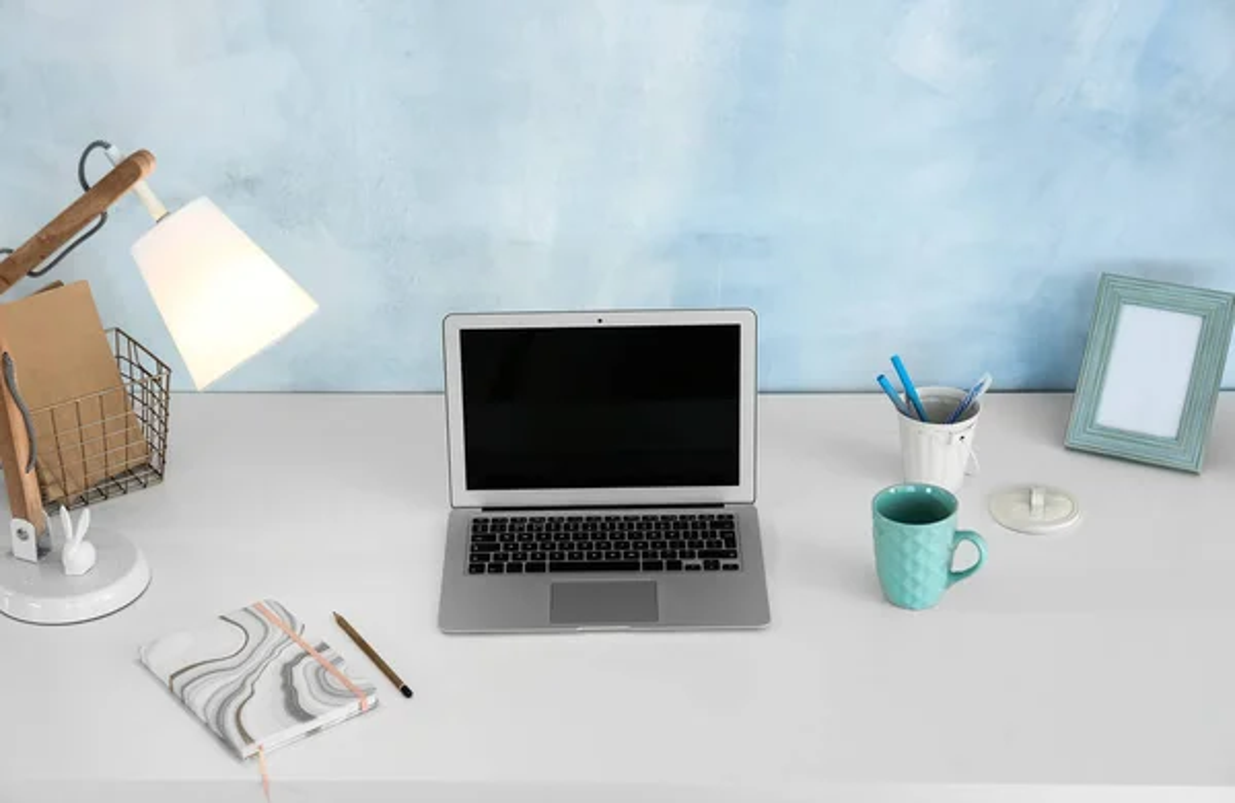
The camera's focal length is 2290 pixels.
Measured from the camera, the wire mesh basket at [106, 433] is 243.7 cm away.
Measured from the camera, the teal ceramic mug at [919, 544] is 218.8 cm away.
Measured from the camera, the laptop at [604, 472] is 238.8 cm away.
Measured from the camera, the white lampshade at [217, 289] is 216.0 cm away.
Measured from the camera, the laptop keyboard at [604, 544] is 232.6 cm away.
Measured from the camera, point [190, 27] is 249.5 cm away.
